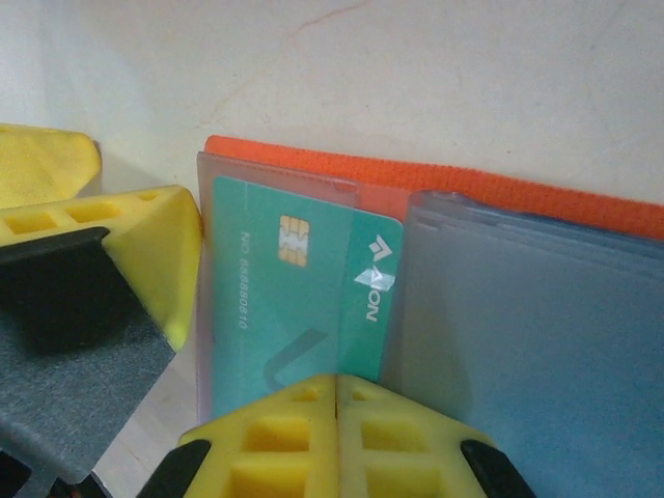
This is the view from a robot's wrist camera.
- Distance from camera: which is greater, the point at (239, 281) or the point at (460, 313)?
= point at (239, 281)
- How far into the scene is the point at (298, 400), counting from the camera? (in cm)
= 7.8
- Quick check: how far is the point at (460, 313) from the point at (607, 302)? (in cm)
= 2.4
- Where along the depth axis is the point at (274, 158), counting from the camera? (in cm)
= 10.2
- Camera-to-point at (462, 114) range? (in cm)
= 7.3
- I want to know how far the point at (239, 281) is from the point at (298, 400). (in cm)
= 4.7
